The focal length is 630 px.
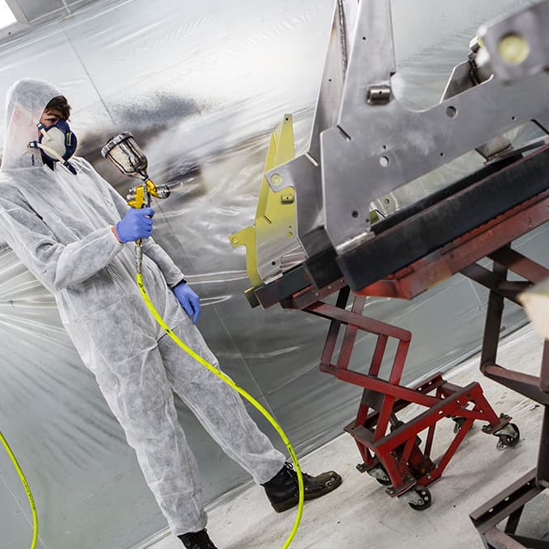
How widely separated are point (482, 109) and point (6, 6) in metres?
2.23

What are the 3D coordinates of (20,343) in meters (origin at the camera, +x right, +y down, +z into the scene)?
(-1.10, 0.30, 2.74)

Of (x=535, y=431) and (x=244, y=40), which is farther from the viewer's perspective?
(x=244, y=40)

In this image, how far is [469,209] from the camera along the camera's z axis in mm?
1238

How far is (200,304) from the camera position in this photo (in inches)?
112

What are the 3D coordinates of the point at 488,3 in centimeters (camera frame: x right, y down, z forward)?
(106, -134, 313)

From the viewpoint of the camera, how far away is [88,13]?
8.96ft

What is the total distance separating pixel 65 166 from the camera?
231 centimetres

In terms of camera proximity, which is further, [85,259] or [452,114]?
[85,259]

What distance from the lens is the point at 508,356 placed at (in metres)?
2.80

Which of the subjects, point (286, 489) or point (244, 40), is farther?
point (244, 40)

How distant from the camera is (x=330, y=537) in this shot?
2.07 metres

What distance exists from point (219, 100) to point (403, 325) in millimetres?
1376

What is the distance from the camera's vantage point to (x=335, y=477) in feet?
8.07

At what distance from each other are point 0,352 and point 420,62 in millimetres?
2364

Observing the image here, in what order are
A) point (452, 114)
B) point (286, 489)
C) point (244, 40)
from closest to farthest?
point (452, 114), point (286, 489), point (244, 40)

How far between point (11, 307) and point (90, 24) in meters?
1.26

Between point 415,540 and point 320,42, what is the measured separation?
217 cm

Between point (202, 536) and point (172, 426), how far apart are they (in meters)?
0.41

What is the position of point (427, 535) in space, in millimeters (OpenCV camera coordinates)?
(447, 761, 1811)

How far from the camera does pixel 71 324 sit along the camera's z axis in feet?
7.37

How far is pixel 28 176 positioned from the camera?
7.25 ft

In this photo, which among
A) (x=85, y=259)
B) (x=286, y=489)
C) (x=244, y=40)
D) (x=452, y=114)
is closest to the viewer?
(x=452, y=114)
